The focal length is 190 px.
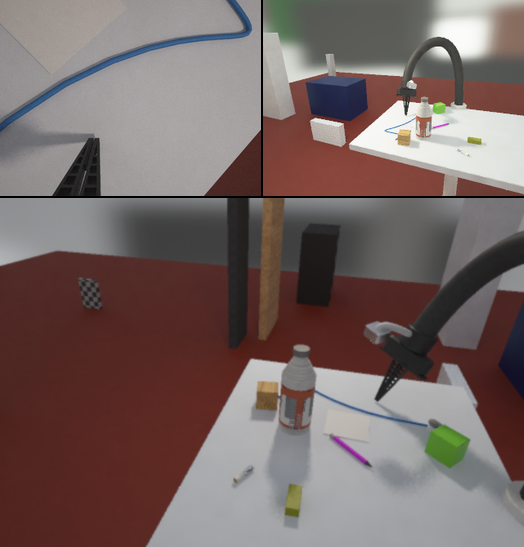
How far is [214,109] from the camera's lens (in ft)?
0.649

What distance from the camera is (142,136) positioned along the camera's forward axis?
0.601 ft

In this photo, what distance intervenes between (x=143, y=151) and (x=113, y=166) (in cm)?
3.2

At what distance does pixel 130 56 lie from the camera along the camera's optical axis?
17.1cm

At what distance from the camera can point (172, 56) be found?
184mm

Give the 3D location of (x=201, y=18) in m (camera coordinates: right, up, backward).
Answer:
(0.070, 0.079, -0.187)

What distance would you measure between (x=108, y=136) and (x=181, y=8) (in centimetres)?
14.2

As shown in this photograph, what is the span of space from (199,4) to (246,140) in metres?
0.156

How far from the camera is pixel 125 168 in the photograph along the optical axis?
0.182m

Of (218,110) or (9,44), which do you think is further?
(218,110)

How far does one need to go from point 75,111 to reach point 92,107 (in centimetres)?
1.6

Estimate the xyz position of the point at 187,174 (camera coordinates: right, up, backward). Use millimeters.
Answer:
(60, -81, -197)

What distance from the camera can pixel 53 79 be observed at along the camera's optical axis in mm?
162

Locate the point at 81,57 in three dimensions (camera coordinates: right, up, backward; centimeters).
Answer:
(-4.3, 3.6, -16.6)

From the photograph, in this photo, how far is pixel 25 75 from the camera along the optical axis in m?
0.157

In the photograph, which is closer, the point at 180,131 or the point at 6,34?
the point at 6,34

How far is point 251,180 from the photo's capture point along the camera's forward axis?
120.3 centimetres

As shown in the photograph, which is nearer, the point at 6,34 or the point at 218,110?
the point at 6,34

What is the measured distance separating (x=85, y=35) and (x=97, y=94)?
5.3 cm

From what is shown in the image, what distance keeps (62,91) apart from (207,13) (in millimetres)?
160

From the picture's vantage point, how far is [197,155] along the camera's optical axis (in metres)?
0.198
